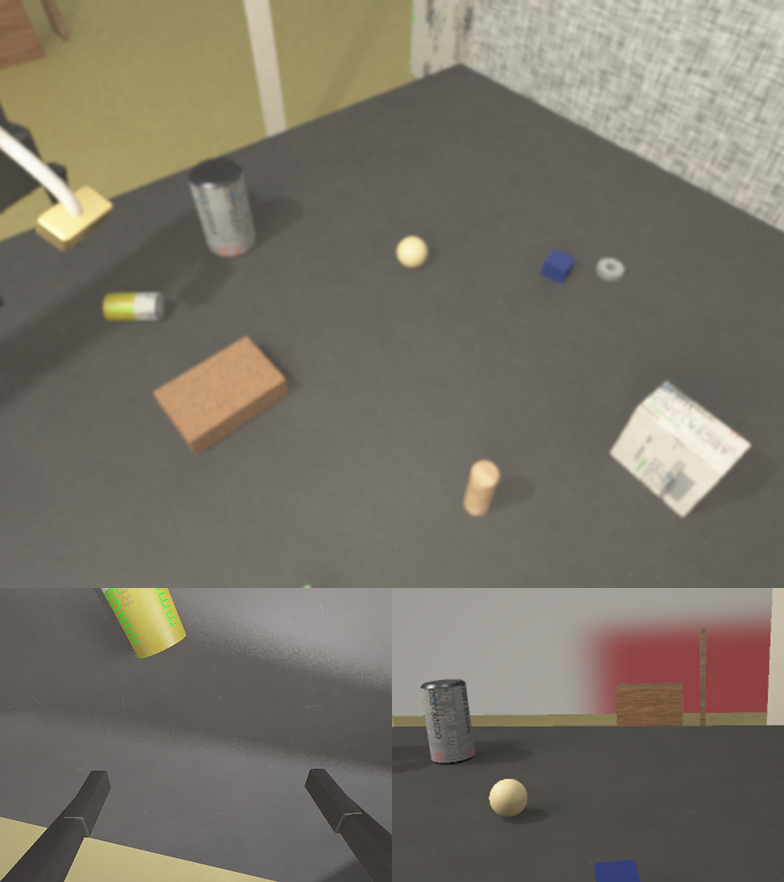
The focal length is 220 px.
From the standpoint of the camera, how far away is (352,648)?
163mm

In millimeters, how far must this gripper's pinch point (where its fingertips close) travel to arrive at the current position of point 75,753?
139

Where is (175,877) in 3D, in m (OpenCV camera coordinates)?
(-0.194, 1.364, 2.106)

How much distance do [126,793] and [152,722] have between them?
8.9cm

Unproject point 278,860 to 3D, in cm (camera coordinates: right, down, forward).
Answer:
(11.9, 18.0, 31.8)

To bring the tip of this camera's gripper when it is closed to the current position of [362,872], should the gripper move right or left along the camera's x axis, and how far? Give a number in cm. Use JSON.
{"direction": "right", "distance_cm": 26.4}

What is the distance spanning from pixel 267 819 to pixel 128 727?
0.644 ft

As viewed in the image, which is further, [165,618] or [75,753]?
[75,753]

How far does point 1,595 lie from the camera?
0.132 m

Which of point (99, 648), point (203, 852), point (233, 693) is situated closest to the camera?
point (99, 648)

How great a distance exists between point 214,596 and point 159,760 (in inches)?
5.44

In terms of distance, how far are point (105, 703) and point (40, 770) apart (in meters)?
0.097

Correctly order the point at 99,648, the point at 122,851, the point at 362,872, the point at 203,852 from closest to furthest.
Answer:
the point at 99,648, the point at 203,852, the point at 362,872, the point at 122,851

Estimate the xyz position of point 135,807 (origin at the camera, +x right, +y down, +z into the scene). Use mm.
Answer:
(-66, 78, 238)

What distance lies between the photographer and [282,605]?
0.476 ft

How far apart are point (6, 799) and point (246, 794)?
0.244 metres

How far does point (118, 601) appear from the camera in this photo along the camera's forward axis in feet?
0.366

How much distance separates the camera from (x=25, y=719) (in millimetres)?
175

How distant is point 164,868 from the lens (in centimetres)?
200.3

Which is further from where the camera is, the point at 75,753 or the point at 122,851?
the point at 122,851

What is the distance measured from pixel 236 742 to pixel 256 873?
9.83 inches

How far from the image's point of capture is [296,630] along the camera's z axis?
153 millimetres

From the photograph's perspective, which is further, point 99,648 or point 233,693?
point 233,693

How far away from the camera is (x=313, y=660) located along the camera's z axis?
0.544ft

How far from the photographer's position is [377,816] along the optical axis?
0.278 metres

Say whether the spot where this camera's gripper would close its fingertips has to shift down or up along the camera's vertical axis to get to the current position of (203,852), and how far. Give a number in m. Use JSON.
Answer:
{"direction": "down", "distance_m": 0.135}

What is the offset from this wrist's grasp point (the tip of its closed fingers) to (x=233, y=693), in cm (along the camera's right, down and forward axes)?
(2.3, -5.6, 6.0)
